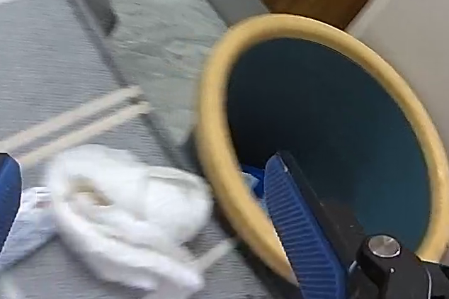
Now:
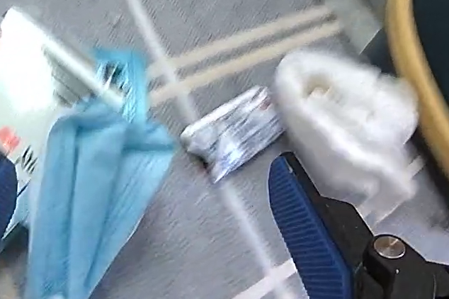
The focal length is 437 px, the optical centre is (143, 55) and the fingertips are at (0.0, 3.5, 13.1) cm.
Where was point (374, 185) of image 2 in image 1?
[151, 282]
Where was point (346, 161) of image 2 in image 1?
[110, 262]
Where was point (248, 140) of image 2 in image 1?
[24, 238]
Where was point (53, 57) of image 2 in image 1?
out of view
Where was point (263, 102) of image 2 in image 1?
[39, 201]
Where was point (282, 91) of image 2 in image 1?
[51, 193]
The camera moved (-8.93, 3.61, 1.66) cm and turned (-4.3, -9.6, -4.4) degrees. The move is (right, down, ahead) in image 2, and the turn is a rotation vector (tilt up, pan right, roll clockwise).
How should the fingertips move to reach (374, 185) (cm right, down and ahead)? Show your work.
In image 1: (151, 282)
Lens distortion: too large to triangulate
Depth ≈ 19.8 cm
Right of the camera ≈ 12.1 cm
Down from the camera ≈ 6.8 cm
From the fingertips = (right, down, depth) − fingertips = (12.1, 6.8, 19.8) − (0.0, 3.5, 13.1) = (12.1, 3.3, 6.7) cm
Is that point where the fingertips would close? no
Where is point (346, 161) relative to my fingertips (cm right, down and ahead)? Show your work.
In image 1: (110, 262)
Lens distortion: too large to triangulate
Depth ≈ 19.5 cm
Right of the camera ≈ 10.1 cm
Down from the camera ≈ 5.2 cm
From the fingertips = (right, down, depth) − fingertips = (10.1, 5.2, 19.5) − (0.0, 3.5, 13.1) = (10.1, 1.7, 6.4) cm
Is that point where the fingertips would close? no
